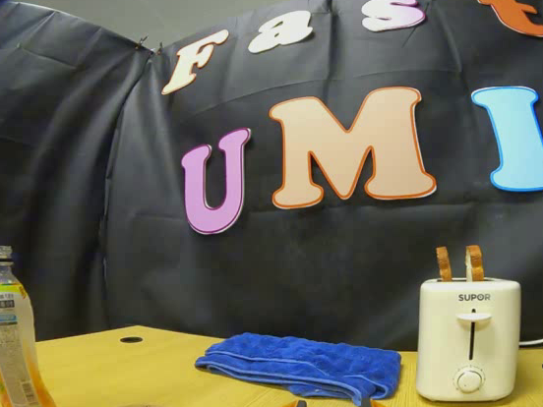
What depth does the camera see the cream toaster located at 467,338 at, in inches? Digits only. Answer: 11.2
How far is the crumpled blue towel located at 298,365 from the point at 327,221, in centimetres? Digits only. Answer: 41.6
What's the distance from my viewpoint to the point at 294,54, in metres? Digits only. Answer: 0.930
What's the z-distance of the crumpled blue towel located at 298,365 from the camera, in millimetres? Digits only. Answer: 423
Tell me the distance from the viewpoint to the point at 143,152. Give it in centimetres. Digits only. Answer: 115.1
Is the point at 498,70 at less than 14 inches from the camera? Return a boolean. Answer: false
